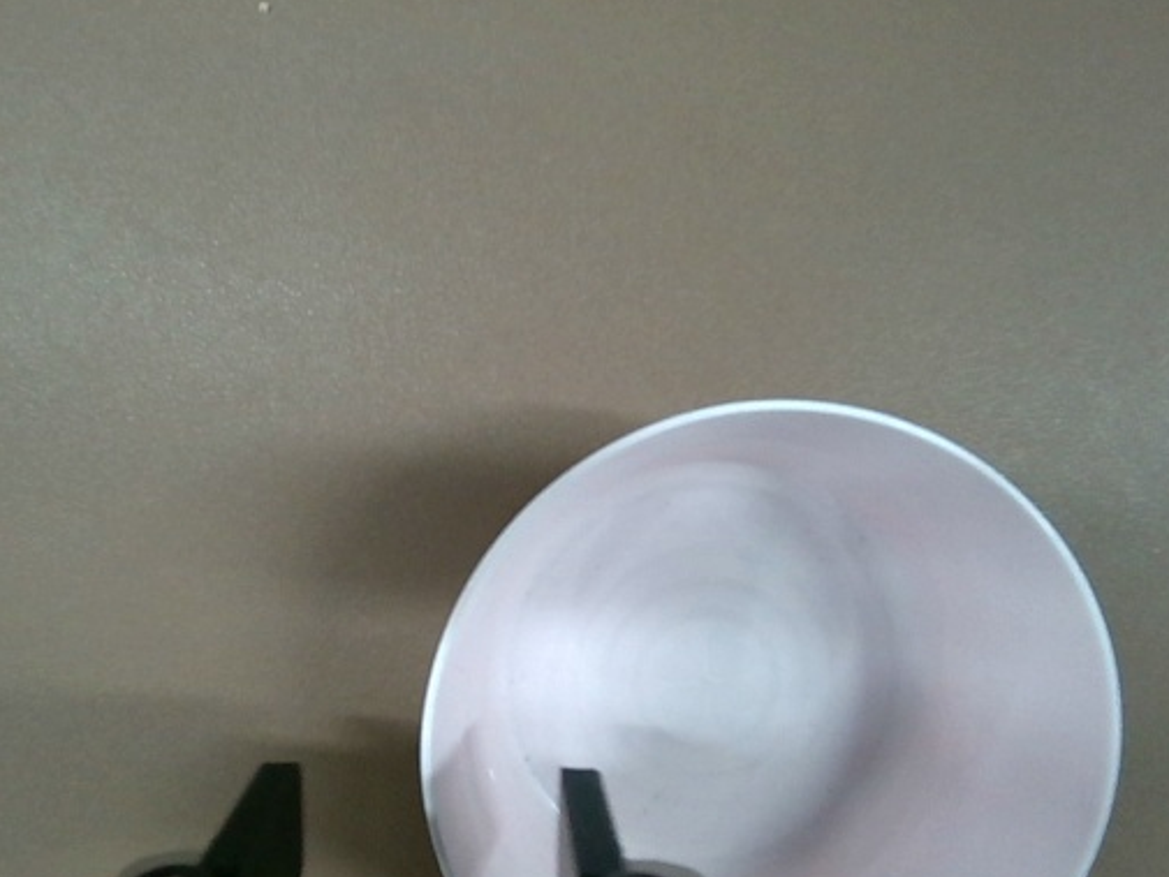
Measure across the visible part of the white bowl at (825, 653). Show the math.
Real size ≈ 12.1 cm
Edge pixels: (427, 698), (1117, 705)
Apparent size = √((1117 − 427)² + (705 − 698)²) = 690 px
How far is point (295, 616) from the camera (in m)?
0.191
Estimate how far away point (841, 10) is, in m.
0.182
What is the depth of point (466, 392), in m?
0.188
